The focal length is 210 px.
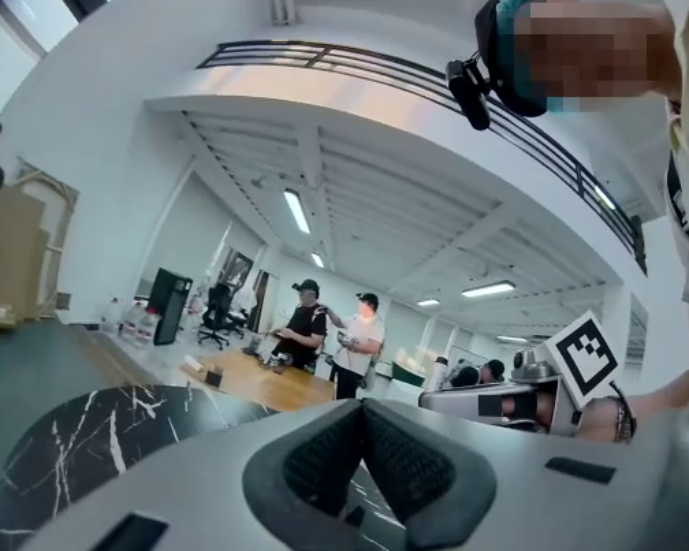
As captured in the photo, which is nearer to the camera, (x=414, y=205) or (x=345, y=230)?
(x=414, y=205)

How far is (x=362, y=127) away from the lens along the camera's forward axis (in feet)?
4.636

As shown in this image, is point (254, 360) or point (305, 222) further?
point (305, 222)

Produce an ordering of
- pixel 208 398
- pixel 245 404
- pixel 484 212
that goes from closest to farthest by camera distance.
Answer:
pixel 208 398
pixel 245 404
pixel 484 212

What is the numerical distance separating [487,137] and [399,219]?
1.676 meters

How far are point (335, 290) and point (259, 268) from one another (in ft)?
7.665

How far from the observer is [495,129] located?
5.177ft

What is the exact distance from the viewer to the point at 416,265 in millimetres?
4220

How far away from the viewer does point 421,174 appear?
193.8 cm

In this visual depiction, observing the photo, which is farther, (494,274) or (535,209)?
(494,274)

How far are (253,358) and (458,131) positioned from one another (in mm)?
2577

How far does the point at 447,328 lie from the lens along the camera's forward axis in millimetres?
5716

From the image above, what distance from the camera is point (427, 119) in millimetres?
1309

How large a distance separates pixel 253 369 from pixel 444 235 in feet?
9.299

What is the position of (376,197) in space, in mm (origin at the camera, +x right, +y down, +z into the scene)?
(411, -1034, 2661)

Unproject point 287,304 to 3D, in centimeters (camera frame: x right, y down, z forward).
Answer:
(-176.0, 86.8, 628.0)

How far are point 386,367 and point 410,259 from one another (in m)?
3.613

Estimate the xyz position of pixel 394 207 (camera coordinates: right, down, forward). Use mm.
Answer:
(654, -925, 2689)

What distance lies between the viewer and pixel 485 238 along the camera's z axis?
2.300 meters

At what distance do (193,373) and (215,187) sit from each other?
11.849 feet

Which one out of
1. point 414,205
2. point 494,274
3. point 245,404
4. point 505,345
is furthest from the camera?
point 505,345

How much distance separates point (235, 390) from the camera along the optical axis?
3.620ft

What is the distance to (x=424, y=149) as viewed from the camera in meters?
1.364
